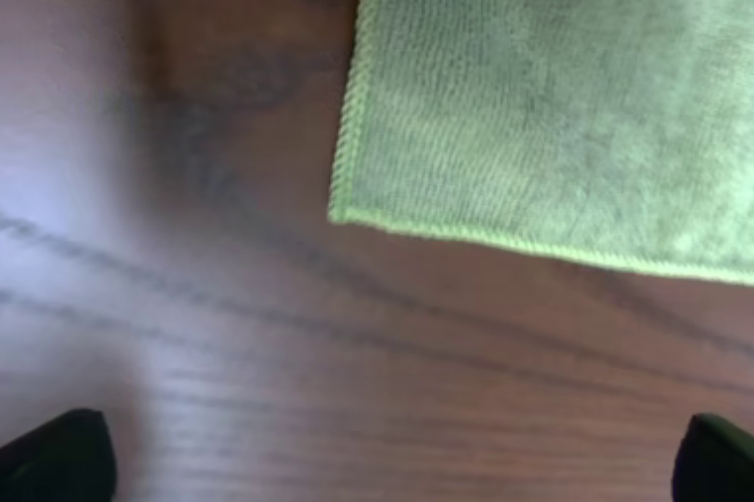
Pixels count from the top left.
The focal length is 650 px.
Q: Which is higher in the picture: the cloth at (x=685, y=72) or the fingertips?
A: the cloth at (x=685, y=72)
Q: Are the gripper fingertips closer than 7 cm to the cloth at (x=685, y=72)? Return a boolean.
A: false
